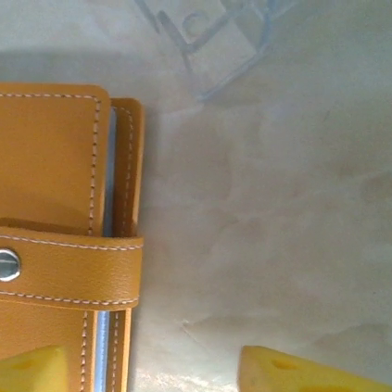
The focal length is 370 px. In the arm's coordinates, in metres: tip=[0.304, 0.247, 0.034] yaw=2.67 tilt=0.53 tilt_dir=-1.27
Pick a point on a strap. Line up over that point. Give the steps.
Strap: pixel (59, 269)
Spot straight below the gripper: (183, 330)
Offset right in the picture: about -0.029 m
Offset up in the picture: about 0.022 m
Picture right, in the arm's axes = (cos(yaw), sin(yaw)) = (cos(2.67), sin(2.67)) = (-0.891, 0.454)
Picture up, in the arm's axes = (-sin(yaw), cos(yaw)) = (-0.454, -0.891)
Move = offset right * picture right + offset up * picture up = -0.029 * (-0.891, 0.454) + 0.022 * (-0.454, -0.891) = (0.016, -0.033) m
Goal = tip + move = (0.304, 0.247) + (0.016, -0.033) = (0.320, 0.214) m
Length of the move = sqrt(0.016^2 + (-0.033)^2) = 0.037 m
Lined up before moving (within 0.02 m)? 0.037 >= 0.02, so no
